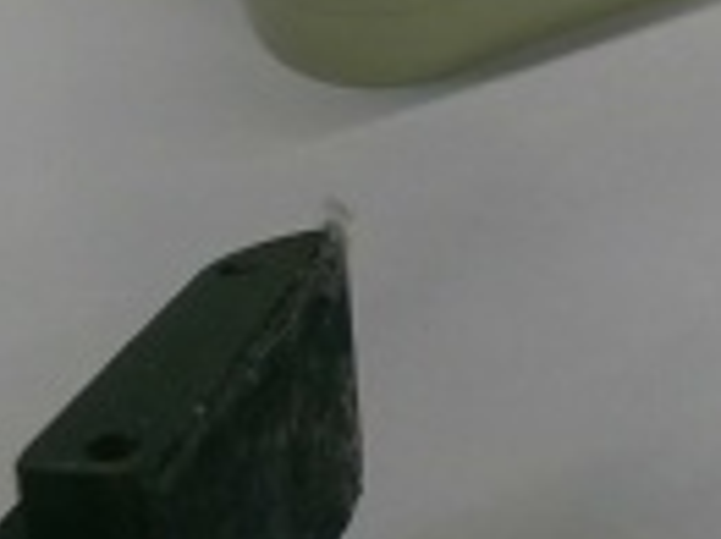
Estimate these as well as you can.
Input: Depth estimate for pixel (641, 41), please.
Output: Around 16.5 cm.
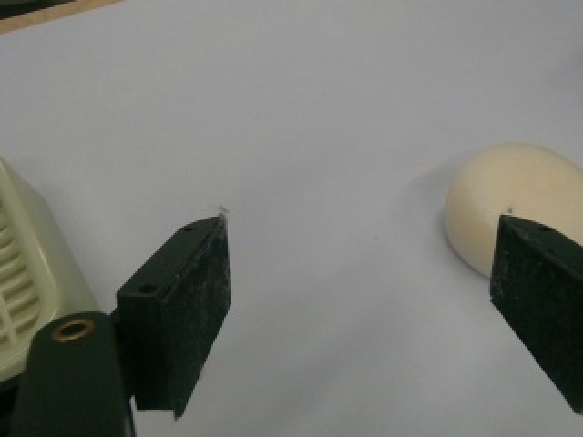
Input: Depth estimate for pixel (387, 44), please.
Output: Around 29.6 cm.
